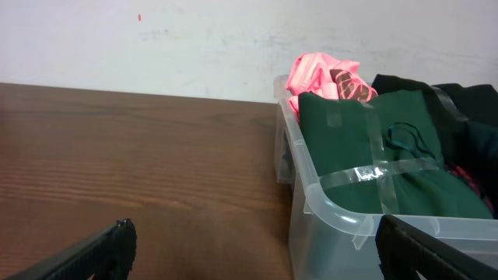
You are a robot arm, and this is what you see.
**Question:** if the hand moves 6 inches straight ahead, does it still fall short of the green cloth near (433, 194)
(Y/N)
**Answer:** N

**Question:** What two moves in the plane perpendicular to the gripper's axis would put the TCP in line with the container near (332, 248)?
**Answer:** right by 2.3 inches and down by 2.9 inches

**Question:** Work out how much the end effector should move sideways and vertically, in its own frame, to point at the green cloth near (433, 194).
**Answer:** right by 5.6 inches and down by 2.0 inches

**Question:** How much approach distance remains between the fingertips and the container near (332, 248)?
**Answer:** 2.1 inches

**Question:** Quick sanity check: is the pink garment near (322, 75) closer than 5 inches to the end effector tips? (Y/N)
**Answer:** N

